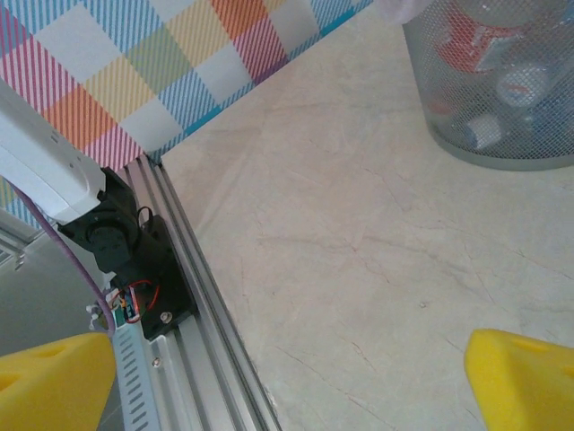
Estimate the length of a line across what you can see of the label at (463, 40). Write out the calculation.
Actual size ~ 4.8 cm
Opposite edges: (441, 34), (504, 53)
Size in pixels = sqrt((504 - 441)**2 + (53 - 34)**2) = 66 px
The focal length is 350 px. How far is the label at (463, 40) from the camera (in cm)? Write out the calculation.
Depth = focal length * actual size / size in pixels = 350 * 4.8 / 66 = 25.5 cm
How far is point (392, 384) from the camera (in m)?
0.283
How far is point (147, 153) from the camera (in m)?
0.707
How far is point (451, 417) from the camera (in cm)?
25.4
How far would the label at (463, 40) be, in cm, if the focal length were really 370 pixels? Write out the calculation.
Depth = focal length * actual size / size in pixels = 370 * 4.8 / 66 = 26.9 cm
